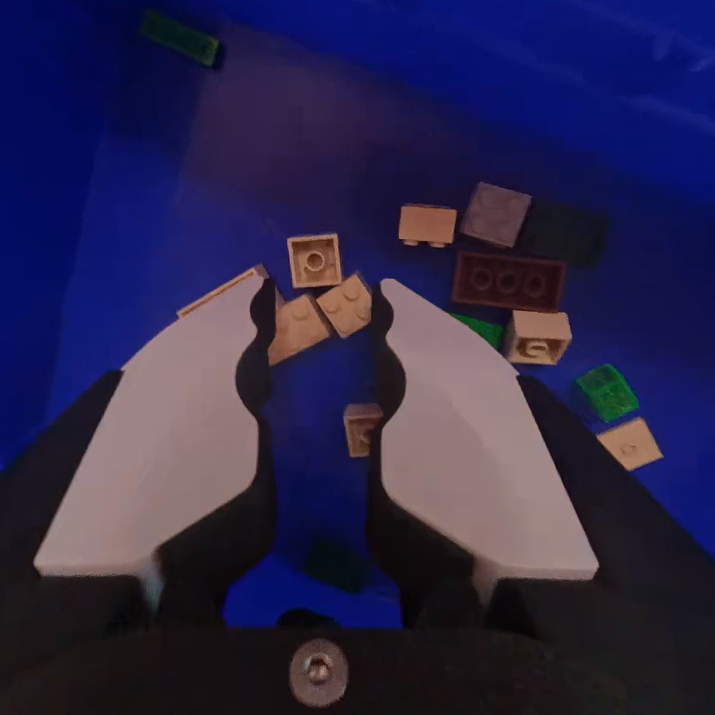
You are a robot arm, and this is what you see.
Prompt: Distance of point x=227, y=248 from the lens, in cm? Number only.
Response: 17

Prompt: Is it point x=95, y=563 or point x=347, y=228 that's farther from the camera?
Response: point x=347, y=228

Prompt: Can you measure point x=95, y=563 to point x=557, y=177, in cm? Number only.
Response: 15

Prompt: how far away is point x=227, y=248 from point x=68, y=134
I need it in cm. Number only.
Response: 6

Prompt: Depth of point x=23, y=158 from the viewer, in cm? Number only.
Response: 13

